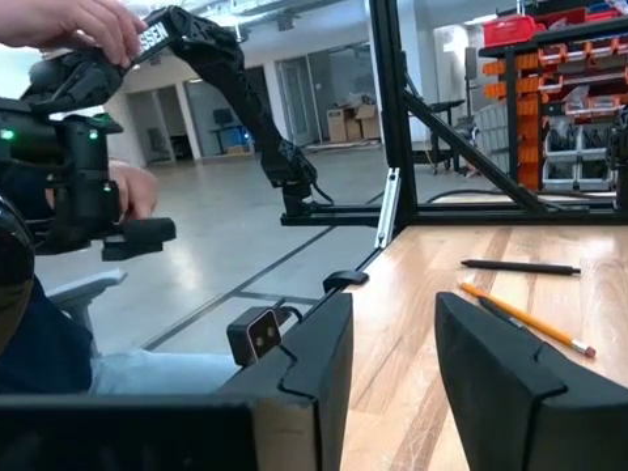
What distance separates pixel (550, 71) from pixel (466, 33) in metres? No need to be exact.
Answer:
2.4
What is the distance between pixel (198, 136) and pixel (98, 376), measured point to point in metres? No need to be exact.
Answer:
4.9
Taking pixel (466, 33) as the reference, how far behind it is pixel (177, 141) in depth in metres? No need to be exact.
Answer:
1.2
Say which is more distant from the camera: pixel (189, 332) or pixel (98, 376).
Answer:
pixel (189, 332)
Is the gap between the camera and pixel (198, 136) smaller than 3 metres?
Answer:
nope
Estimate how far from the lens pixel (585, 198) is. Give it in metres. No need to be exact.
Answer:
0.7
